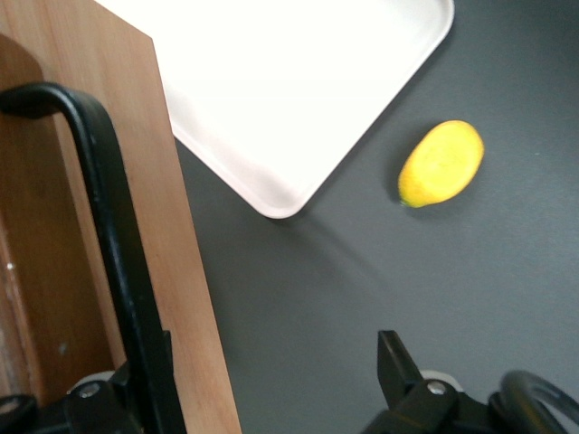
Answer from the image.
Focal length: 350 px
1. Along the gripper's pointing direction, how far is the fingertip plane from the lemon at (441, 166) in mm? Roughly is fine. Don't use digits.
One hundred fifty-three millimetres
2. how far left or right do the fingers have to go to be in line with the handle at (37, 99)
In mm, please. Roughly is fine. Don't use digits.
Seventy-four millimetres left
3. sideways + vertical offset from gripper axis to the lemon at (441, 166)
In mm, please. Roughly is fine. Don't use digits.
One hundred thirty-four millimetres right, then seventy-eight millimetres up
